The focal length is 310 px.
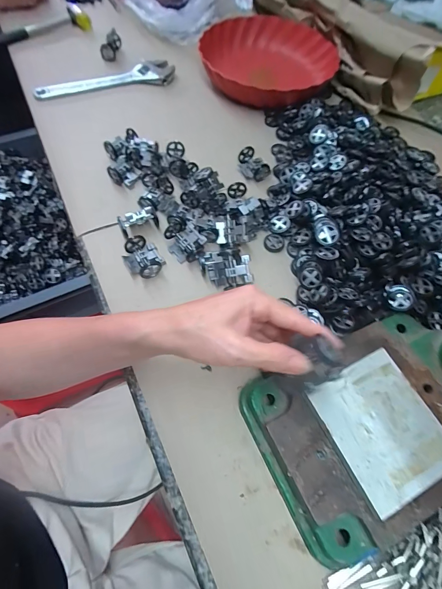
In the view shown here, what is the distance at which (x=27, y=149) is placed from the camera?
0.634 meters

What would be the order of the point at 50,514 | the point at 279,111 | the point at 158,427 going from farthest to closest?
1. the point at 279,111
2. the point at 50,514
3. the point at 158,427

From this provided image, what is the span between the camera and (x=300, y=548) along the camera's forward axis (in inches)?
10.51

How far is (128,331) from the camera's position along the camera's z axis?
9.70 inches

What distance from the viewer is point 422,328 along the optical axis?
0.341m

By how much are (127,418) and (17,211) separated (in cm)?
42.4

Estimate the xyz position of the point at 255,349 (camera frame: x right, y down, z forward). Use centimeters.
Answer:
(2.5, 4.0, 22.2)

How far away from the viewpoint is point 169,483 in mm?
284

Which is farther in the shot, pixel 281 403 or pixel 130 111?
pixel 130 111

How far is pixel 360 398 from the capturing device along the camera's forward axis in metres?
0.277

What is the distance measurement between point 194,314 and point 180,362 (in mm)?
116

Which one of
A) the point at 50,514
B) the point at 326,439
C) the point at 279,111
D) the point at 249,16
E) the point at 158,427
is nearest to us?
the point at 326,439

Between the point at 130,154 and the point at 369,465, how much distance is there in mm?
473

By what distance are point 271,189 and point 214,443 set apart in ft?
1.136

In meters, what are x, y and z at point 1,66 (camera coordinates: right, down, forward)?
(-0.440, -0.458, 0.621)

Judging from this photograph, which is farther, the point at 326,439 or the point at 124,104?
the point at 124,104

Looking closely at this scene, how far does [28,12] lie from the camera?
635 millimetres

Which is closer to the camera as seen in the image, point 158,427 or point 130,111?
point 158,427

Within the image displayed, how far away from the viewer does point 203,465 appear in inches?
11.44

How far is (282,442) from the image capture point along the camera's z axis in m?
0.267

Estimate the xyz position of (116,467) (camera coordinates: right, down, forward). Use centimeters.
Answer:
(-13.8, 22.7, 40.7)

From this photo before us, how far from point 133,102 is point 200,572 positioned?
0.661m

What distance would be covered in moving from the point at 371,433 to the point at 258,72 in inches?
26.49
